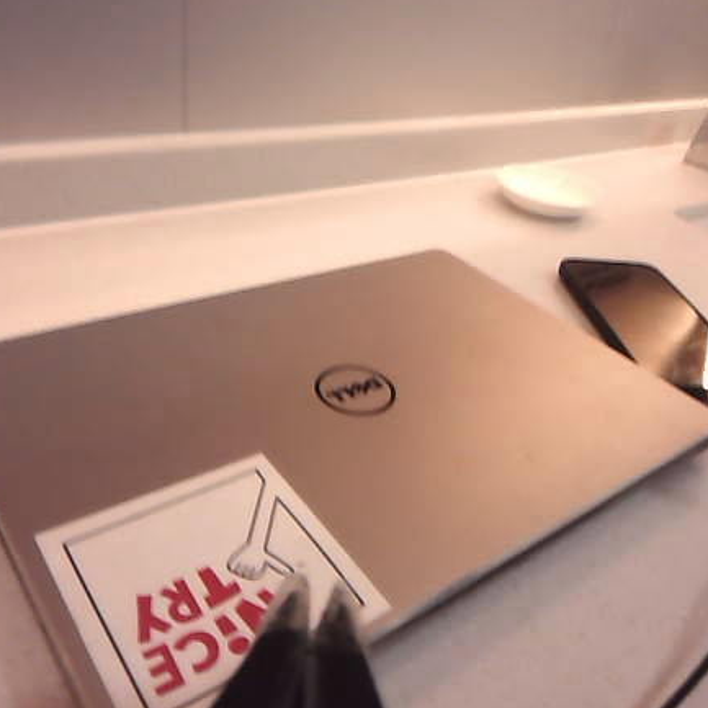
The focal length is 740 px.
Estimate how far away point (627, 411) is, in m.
0.382
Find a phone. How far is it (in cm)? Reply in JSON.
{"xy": [636, 309], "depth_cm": 51.3}
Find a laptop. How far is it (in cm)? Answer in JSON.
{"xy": [378, 429], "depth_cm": 34.2}
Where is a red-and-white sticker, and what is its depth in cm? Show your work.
Location: (167, 576)
Opposite edges: (84, 639), (323, 524)
Span in pixels = sqrt((323 - 84)**2 + (639 - 524)**2) = 265 px
Actual span ~ 8.9 cm
Depth = focal length * actual span / span in pixels = 740 * 8.9 / 265 = 24.9 cm
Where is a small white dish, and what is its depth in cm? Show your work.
Location: (542, 188)
Opposite edges: (499, 181), (591, 200)
Span in pixels = sqrt((591 - 499)**2 + (200 - 181)**2) = 94 px
Actual span ~ 9.0 cm
Depth = focal length * actual span / span in pixels = 740 * 9.0 / 94 = 70.9 cm
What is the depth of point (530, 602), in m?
0.294
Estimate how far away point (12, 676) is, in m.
0.240
